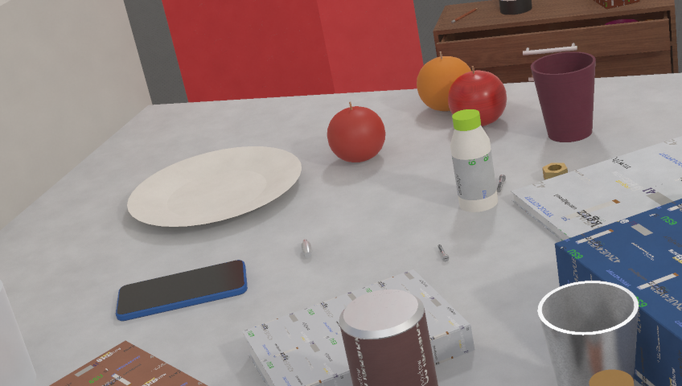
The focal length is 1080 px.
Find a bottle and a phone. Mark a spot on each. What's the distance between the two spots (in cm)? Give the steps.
Bottle: at (473, 162), depth ≈ 117.6 cm
Phone: at (181, 290), depth ≈ 114.8 cm
Gap across the image ≈ 34.3 cm
Depth gap = 117.6 - 114.8 = 2.8 cm
Straight-line distance = sqrt(gap across the image^2 + depth gap^2) = sqrt(34.3^2 + 2.8^2) = 34.4 cm
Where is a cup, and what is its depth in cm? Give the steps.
Location: (566, 94)
Edges: (563, 52), (563, 141)
Size in pixels = 141 - 52 = 89 px
True size ≈ 11.3 cm
Distance from the camera = focal length * true size / size in pixels = 1080 * 11.3 / 89 = 137.1 cm
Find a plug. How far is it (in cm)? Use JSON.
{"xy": [306, 248], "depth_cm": 117.5}
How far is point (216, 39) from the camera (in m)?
2.081
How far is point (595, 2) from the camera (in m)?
2.920
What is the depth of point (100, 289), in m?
1.204
